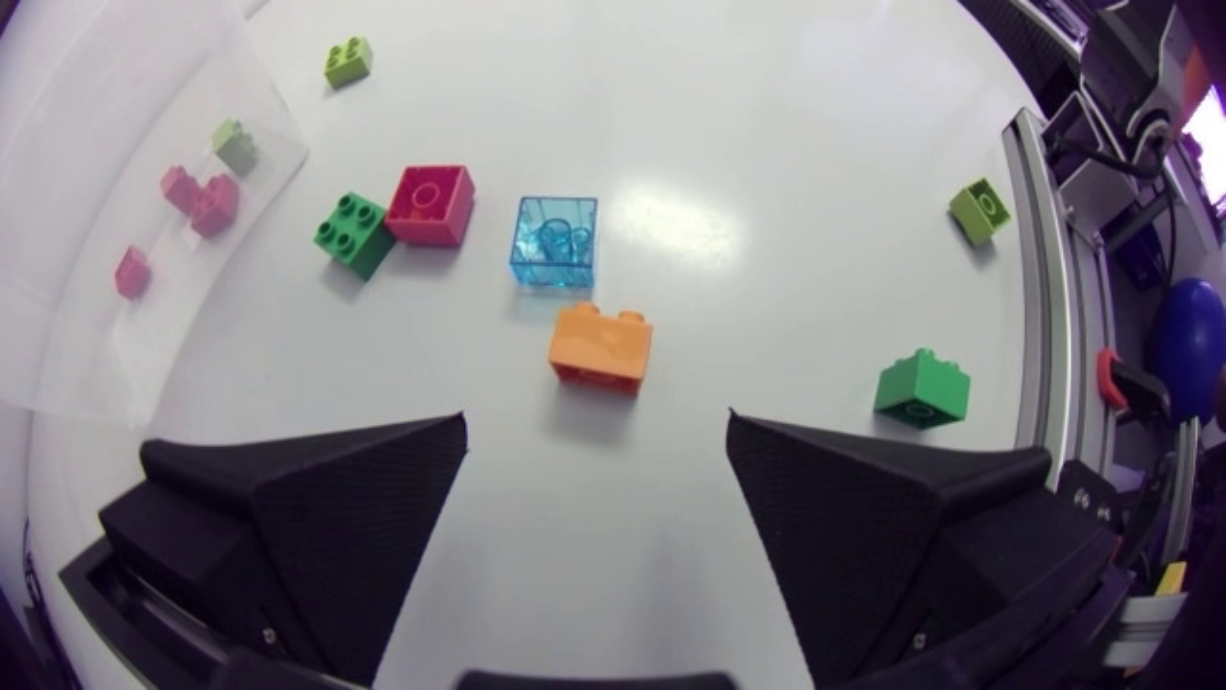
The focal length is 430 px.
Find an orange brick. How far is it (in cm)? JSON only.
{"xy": [598, 345], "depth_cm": 14.0}
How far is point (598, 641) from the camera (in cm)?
13.1
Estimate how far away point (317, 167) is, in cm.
21.9
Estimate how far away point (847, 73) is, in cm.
23.2
